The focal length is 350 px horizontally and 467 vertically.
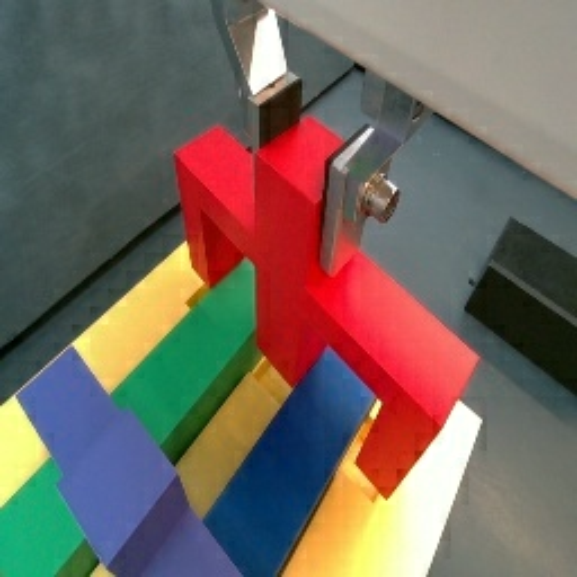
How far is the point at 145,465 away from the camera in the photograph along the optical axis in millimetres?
129

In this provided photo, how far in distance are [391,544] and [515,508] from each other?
0.129 metres

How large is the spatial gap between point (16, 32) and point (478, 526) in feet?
1.497

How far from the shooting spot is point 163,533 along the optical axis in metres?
0.142

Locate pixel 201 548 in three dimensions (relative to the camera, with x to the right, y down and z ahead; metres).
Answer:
(-0.033, 0.081, 0.146)

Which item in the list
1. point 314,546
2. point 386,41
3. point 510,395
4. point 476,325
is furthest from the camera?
point 476,325

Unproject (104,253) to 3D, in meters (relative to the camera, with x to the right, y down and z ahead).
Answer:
(-0.165, -0.026, 0.327)

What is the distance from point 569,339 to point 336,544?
9.33 inches

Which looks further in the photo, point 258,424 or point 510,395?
point 510,395

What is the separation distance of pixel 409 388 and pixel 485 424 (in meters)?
0.207

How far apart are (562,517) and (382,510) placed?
159 millimetres

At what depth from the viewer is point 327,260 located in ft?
0.439

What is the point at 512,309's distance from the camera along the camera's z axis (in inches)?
12.01

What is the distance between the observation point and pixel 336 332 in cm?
13.9

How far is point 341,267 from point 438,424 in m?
0.058

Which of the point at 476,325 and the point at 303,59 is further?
the point at 303,59

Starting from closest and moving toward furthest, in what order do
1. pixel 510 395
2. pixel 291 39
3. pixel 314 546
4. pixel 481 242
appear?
pixel 314 546, pixel 510 395, pixel 481 242, pixel 291 39

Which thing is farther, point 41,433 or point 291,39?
point 291,39

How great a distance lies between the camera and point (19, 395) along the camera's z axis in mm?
169

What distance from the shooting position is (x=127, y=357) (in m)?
0.231

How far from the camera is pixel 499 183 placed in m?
0.442

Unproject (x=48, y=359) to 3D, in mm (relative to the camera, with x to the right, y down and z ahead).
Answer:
(-191, 42, 286)

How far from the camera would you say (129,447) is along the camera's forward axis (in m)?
0.131
